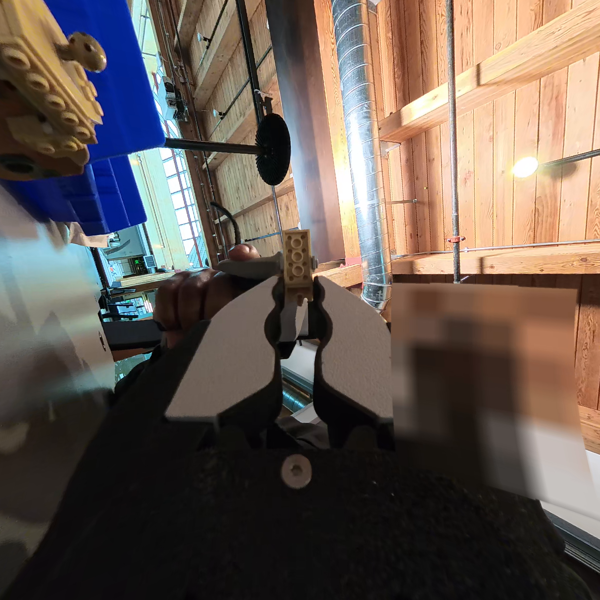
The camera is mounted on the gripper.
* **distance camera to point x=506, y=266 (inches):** 69.6
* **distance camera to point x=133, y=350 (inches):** 52.3
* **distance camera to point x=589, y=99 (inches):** 60.4
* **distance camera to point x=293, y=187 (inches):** 148.4
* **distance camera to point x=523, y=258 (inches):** 66.3
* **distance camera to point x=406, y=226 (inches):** 104.9
